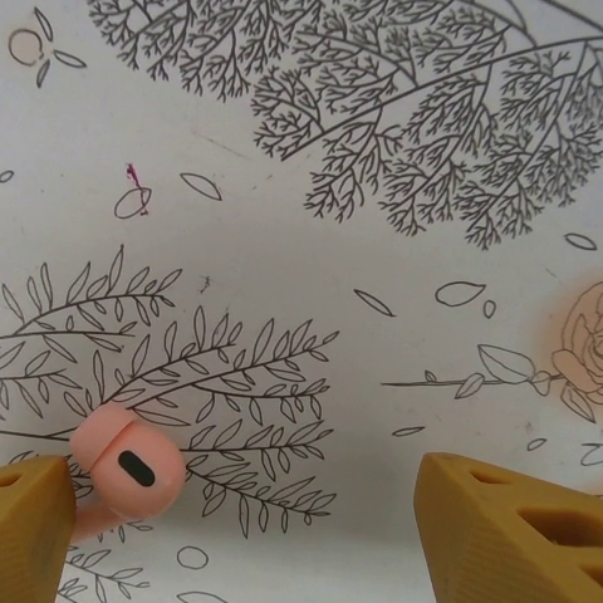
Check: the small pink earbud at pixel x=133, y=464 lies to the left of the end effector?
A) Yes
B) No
A)

